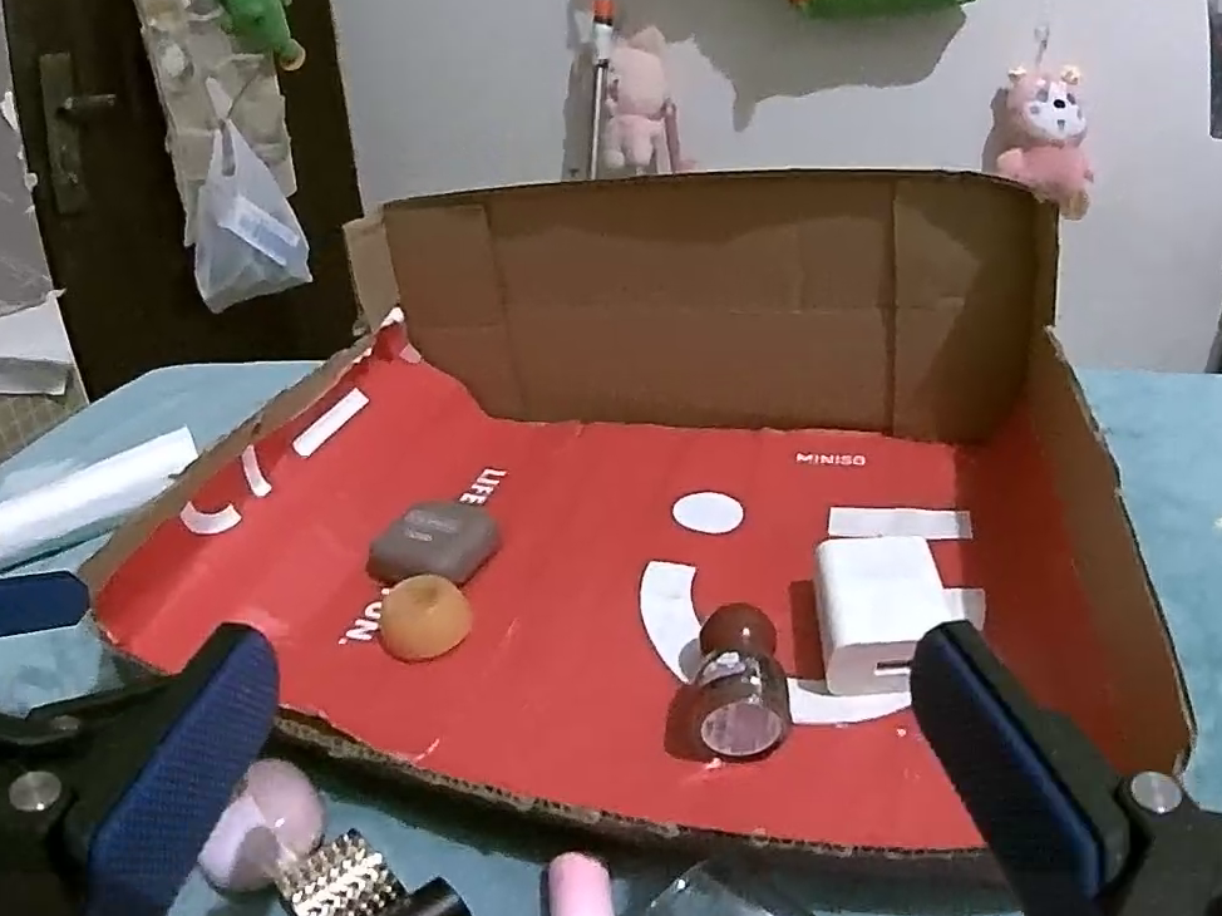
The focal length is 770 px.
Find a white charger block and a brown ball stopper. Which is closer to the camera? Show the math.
White charger block: pixel (878, 587), depth ≈ 25.0 cm
Brown ball stopper: pixel (425, 615), depth ≈ 27.9 cm
Compare the depths: 25.0 < 27.9
Closer: white charger block
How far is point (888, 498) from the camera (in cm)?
34.1
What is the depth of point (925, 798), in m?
0.195
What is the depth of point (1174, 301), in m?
1.128
